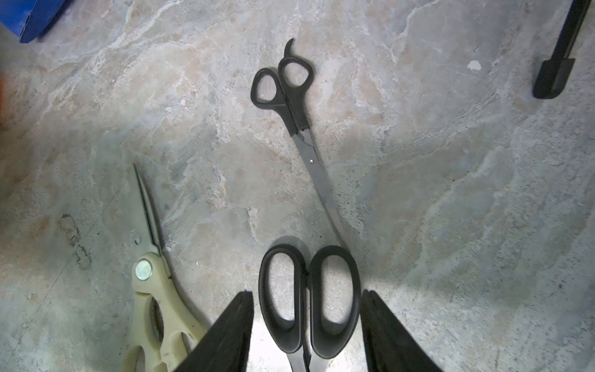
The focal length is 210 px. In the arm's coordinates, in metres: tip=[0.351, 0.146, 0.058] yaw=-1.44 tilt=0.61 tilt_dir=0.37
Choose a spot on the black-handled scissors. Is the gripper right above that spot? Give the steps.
Black-handled scissors: at (288, 331)
Where the gripper would land: (314, 273)
Gap right in the image ≈ -0.019 m
Gap up in the image ≈ -0.039 m
Image right, in the arm's axes = (cos(yaw), sin(yaw)) = (cos(-1.44), sin(-1.44)) = (0.130, -0.991)
Image up, in the arm's axes = (-sin(yaw), cos(yaw)) = (0.991, 0.130)
Move = gap right · image right + gap up · image up = -0.019 · (0.130, -0.991) + (-0.039) · (0.991, 0.130) = (-0.041, 0.014) m
New position = tip + move = (0.351, 0.146) + (-0.041, 0.014) = (0.310, 0.160) m
Distance to move = √((-0.041)² + 0.014²) = 0.043 m
Lined up (within 0.02 m)? 0.043 ≥ 0.02, so no
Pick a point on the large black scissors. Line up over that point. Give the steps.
Large black scissors: at (286, 102)
Where the gripper would land: (314, 273)
Gap right in the image ≈ -0.023 m
Gap up in the image ≈ 0.118 m
Image right, in the arm's axes = (cos(yaw), sin(yaw)) = (cos(-1.44), sin(-1.44)) = (0.130, -0.991)
Image up, in the arm's axes = (-sin(yaw), cos(yaw)) = (0.991, 0.130)
Move = gap right · image right + gap up · image up = -0.023 · (0.130, -0.991) + 0.118 · (0.991, 0.130) = (0.114, 0.038) m
New position = tip + move = (0.351, 0.146) + (0.114, 0.038) = (0.465, 0.184) m
Distance to move = √(0.114² + 0.038²) = 0.120 m
Lined up before the move (within 0.02 m)? 0.120 ≥ 0.02, so no
